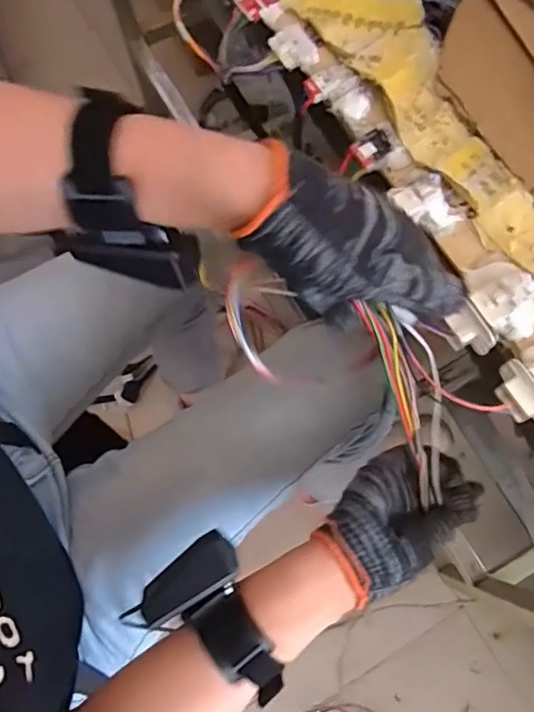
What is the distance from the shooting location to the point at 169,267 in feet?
1.07

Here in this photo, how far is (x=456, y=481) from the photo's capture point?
0.38 meters

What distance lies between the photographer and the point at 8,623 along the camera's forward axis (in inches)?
12.24

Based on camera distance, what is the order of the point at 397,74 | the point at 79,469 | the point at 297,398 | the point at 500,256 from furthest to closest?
the point at 79,469 > the point at 297,398 > the point at 397,74 > the point at 500,256

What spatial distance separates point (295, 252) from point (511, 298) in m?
0.14

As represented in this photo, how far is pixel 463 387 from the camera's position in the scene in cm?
52.1

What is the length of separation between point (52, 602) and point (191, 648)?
0.10 m

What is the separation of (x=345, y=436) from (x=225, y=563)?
0.18 m

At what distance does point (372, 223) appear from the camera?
284 millimetres

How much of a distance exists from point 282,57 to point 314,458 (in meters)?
0.31

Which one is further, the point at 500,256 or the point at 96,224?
the point at 500,256

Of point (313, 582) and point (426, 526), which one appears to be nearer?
point (313, 582)

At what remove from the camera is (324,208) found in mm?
272

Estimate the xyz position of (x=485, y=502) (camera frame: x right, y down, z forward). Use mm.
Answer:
(394, 263, 962)

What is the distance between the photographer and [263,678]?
1.130 feet

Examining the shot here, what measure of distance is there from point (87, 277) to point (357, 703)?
2.847 feet

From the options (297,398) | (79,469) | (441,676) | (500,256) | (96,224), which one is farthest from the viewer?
(441,676)

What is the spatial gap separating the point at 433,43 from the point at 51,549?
448mm

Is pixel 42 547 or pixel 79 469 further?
pixel 79 469

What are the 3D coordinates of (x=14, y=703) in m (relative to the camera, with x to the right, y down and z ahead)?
(-0.125, 0.173, 0.274)

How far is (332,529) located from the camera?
0.37m

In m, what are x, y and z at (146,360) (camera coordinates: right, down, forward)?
(-0.241, 0.012, 1.157)

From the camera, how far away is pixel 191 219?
30.0cm
